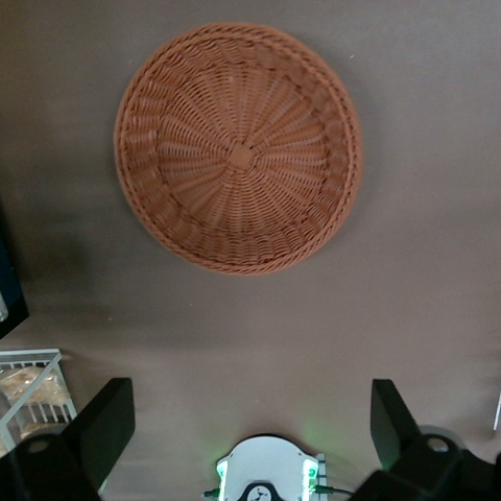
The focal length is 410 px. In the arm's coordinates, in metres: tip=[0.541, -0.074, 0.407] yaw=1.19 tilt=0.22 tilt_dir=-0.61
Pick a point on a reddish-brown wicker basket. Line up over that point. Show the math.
Reddish-brown wicker basket: at (237, 140)
Going straight down, the gripper lands at: (289, 182)
Error right in the image ~ -0.065 m
Error up in the image ~ 0.055 m
Image right, in the arm's axes = (cos(yaw), sin(yaw)) = (cos(1.19), sin(1.19)) = (0.372, 0.928)
Image up, in the arm's axes = (-sin(yaw), cos(yaw)) = (-0.928, 0.372)
Move = error right * image right + error up * image up = -0.065 * (0.372, 0.928) + 0.055 * (-0.928, 0.372) = (-0.075, -0.040) m
Goal = tip + move = (0.541, -0.074) + (-0.075, -0.040) = (0.466, -0.114) m
Length of the move = sqrt((-0.075)**2 + (-0.040)**2) = 0.085 m
Already lined up (within 0.02 m)? 0.085 >= 0.02, so no
